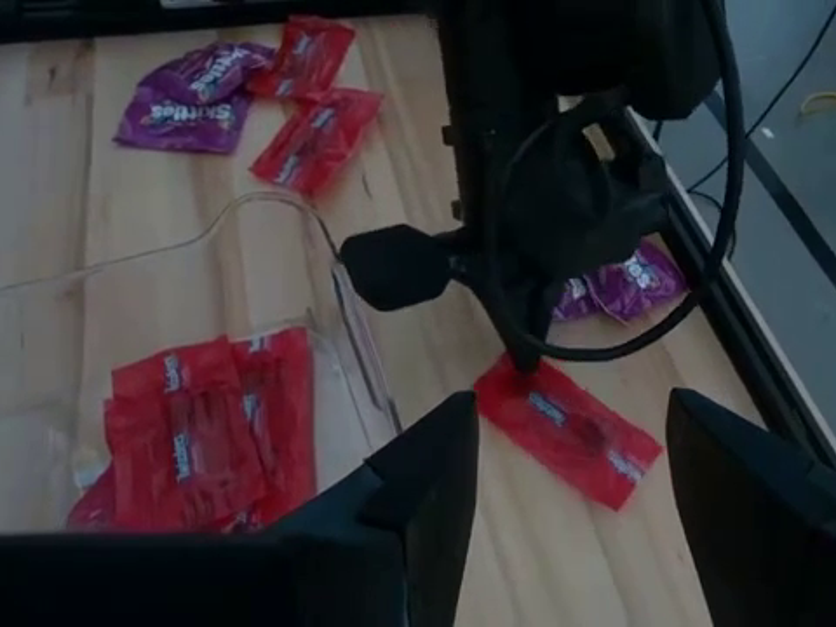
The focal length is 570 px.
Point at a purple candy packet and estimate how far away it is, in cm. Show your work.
Location: (201, 77)
Endpoints: (160, 91), (274, 53)
Size in the image = sqrt((274 - 160)**2 + (91 - 53)**2) = 120 px
Actual size ~ 9.2 cm
Distance from the camera = focal length * actual size / size in the image = 570 * 9.2 / 120 = 43.7 cm
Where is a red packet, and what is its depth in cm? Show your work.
Location: (554, 418)
Endpoints: (488, 372), (638, 480)
Size in the image = sqrt((638 - 488)**2 + (480 - 372)**2) = 185 px
Actual size ~ 10.8 cm
Distance from the camera = focal length * actual size / size in the image = 570 * 10.8 / 185 = 33.3 cm
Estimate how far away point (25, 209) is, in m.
0.372
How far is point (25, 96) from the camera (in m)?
0.423
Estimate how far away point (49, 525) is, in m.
0.280
